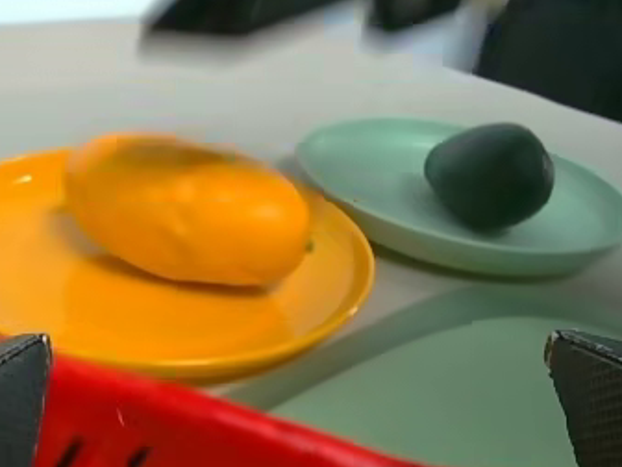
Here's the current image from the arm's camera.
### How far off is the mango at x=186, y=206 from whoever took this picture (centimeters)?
28 cm.

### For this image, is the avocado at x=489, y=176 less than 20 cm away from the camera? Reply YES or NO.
NO.

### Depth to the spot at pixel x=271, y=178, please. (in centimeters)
30 cm.

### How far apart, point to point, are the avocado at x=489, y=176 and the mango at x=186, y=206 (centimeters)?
17 cm.

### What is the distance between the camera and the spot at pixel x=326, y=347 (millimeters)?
278 mm.

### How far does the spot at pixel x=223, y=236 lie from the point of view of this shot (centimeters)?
28 cm.

